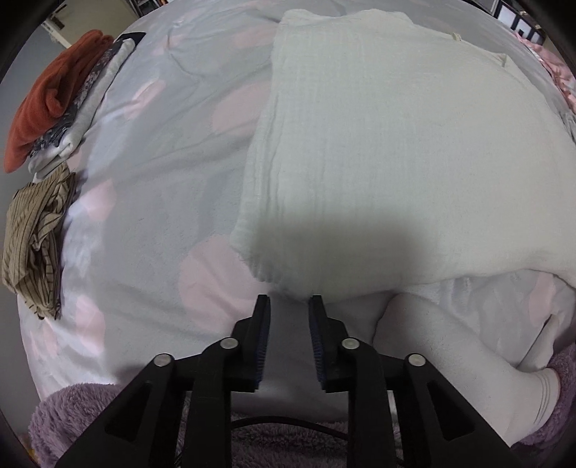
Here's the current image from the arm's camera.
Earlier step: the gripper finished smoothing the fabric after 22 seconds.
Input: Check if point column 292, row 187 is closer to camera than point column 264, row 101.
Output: Yep
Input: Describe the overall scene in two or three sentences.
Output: A white, crinkly-textured garment is spread out on a pale grey cloth surface with soft pink dots, with two black gripper fingers reaching in from below. Folded fabrics lie along the left side, and fuzzy purple material shows along the bottom.
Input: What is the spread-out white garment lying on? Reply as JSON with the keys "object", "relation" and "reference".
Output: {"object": "white garment", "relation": "on", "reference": "pale grey cloth with pink dots"}
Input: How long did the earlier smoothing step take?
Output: 22 seconds
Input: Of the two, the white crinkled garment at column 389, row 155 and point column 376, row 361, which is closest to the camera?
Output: point column 376, row 361
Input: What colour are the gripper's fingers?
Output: Black
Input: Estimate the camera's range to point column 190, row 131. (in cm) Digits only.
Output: 16
